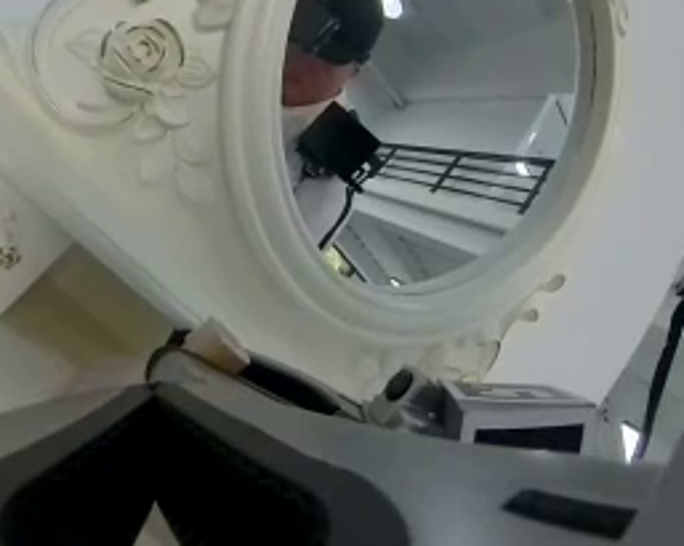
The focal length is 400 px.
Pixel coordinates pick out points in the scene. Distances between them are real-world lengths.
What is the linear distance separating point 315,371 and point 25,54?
40.2 centimetres

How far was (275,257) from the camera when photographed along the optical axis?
1.178 feet

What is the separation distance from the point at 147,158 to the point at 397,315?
0.992 feet

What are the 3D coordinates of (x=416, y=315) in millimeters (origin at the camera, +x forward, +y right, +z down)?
(471, 80, 46)

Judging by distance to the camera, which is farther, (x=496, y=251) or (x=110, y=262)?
(x=496, y=251)

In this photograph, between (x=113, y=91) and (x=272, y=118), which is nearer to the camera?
(x=113, y=91)

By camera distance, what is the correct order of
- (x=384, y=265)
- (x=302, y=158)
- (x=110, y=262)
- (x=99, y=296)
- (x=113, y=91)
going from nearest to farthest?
1. (x=110, y=262)
2. (x=113, y=91)
3. (x=99, y=296)
4. (x=302, y=158)
5. (x=384, y=265)

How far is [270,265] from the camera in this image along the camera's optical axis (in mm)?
360

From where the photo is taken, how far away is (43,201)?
0.15 m

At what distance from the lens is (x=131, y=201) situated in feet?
0.95

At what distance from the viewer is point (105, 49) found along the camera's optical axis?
0.23m

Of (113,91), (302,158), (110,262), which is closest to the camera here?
(110,262)

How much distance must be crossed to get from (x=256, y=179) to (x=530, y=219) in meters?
0.40

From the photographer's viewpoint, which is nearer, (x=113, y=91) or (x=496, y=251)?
(x=113, y=91)

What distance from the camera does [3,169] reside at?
0.457 feet

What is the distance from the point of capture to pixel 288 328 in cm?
40.0

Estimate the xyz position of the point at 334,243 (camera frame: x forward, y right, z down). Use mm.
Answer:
(417, -7, -29)

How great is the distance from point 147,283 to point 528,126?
1.702ft

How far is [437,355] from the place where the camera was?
511mm

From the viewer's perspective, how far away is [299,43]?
338 mm

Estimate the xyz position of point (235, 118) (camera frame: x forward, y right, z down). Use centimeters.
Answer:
(29.8, -7.8, -12.2)

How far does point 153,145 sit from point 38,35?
128 mm

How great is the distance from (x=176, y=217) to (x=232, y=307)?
10.0 centimetres
